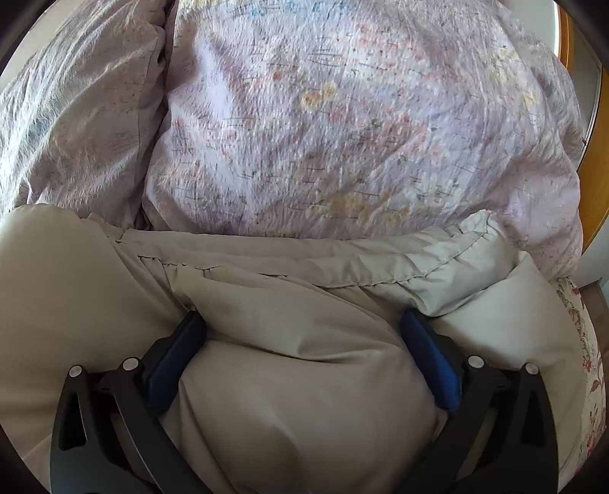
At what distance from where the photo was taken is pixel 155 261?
0.11m

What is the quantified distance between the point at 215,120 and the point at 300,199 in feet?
0.24

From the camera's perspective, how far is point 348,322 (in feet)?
0.31

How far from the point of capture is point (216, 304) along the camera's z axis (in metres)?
0.10

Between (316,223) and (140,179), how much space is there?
0.455 ft

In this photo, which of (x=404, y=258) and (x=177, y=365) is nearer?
(x=177, y=365)

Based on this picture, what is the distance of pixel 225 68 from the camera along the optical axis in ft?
0.35

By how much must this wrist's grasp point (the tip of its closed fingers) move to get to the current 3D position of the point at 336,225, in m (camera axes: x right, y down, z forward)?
(0.019, -0.050, 0.012)

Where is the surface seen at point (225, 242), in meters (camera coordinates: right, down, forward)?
(-0.042, -0.003, 0.122)

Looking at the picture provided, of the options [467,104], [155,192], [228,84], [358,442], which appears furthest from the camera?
[155,192]

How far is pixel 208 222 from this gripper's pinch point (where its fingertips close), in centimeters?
8.6

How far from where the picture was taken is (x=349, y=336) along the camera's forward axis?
0.304 ft

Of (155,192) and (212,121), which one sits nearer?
(212,121)

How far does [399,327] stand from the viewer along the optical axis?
0.11 m

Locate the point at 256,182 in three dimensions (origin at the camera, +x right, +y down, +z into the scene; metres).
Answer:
(-0.027, -0.038, 0.130)

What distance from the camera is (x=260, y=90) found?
109 mm

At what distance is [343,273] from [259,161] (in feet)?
0.25

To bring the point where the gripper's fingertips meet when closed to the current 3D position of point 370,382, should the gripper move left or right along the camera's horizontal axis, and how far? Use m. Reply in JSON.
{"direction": "right", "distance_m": 0.025}

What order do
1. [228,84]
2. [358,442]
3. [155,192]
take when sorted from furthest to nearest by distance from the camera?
[155,192] → [228,84] → [358,442]

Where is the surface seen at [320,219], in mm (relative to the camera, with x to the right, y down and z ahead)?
(10, -17, 139)

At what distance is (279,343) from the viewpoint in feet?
0.30

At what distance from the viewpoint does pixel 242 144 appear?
0.397ft

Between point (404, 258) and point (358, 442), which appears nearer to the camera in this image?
point (358, 442)

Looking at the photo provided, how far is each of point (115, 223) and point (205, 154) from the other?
9.4 cm

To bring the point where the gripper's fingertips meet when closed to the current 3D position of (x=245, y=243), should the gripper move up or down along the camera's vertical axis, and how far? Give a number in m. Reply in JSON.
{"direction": "up", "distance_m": 0.039}

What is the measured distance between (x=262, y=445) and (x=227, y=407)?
2.0 cm

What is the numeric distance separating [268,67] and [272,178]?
68mm
